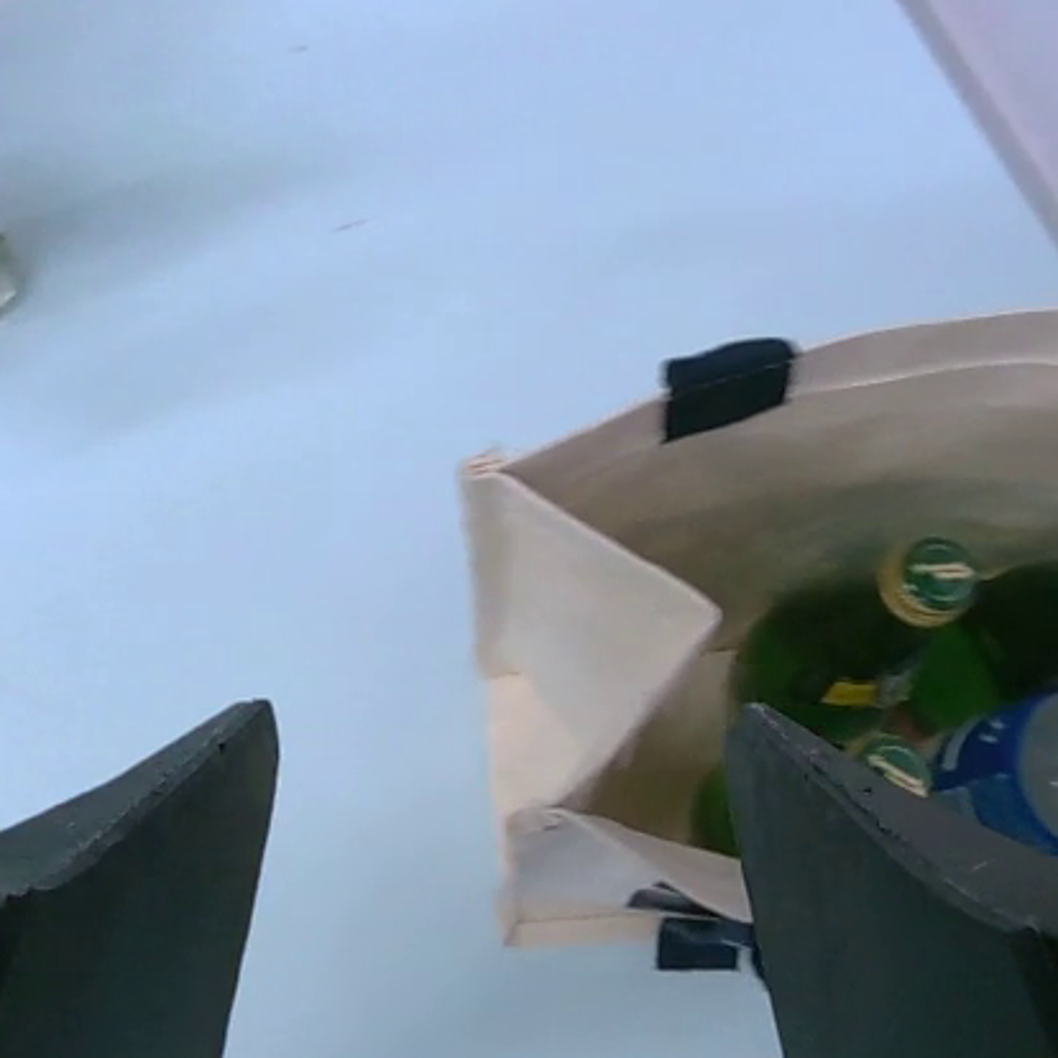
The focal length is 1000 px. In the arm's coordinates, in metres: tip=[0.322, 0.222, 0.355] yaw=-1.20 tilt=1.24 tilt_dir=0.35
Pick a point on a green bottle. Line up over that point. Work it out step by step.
Green bottle: pixel (834, 655)
Spot straight below the gripper: (474, 892)
Offset right in the picture: about 0.131 m
Offset up in the picture: about 0.075 m
Picture right, in the arm's axes = (cos(yaw), sin(yaw)) = (cos(-1.20), sin(-1.20)) = (0.362, -0.932)
Picture up, in the arm's axes = (-sin(yaw), cos(yaw)) = (0.932, 0.362)
Move = offset right * picture right + offset up * picture up = 0.131 * (0.362, -0.932) + 0.075 * (0.932, 0.362) = (0.117, -0.095) m
Target = tip + move = (0.322, 0.222) + (0.117, -0.095) = (0.439, 0.127) m
Length of the move = sqrt(0.117^2 + (-0.095)^2) = 0.151 m
Lined up already (within 0.02 m)? 0.151 >= 0.02, so no
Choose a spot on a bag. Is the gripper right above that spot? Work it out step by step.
Bag: pixel (829, 438)
Spot straight below the gripper: (474, 892)
Offset right in the picture: about 0.111 m
Offset up in the picture: about 0.124 m
Picture right, in the arm's axes = (cos(yaw), sin(yaw)) = (cos(-1.20), sin(-1.20)) = (0.362, -0.932)
Picture up, in the arm's axes = (-sin(yaw), cos(yaw)) = (0.932, 0.362)
Move = offset right * picture right + offset up * picture up = 0.111 * (0.362, -0.932) + 0.124 * (0.932, 0.362) = (0.156, -0.059) m
Target = tip + move = (0.322, 0.222) + (0.156, -0.059) = (0.478, 0.163) m
Length of the move = sqrt(0.156^2 + (-0.059)^2) = 0.167 m
Lined up (within 0.02 m)? 0.167 >= 0.02, so no
